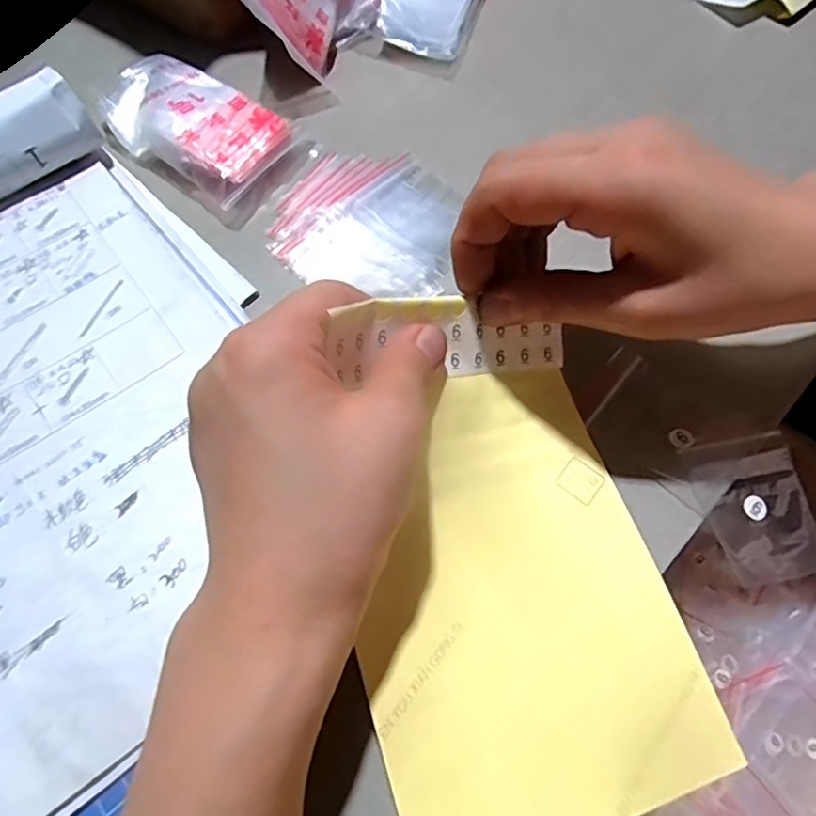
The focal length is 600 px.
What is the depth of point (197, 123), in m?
0.328
